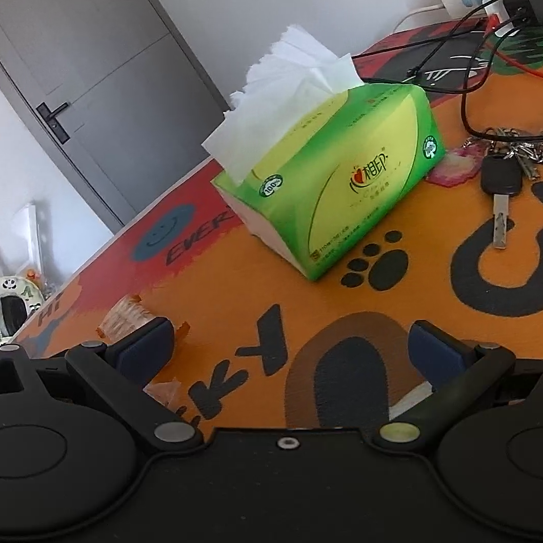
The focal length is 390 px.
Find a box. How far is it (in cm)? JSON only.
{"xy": [355, 155], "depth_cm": 20.9}
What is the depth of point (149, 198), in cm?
185.4
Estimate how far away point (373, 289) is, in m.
0.20
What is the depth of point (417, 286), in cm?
18.6
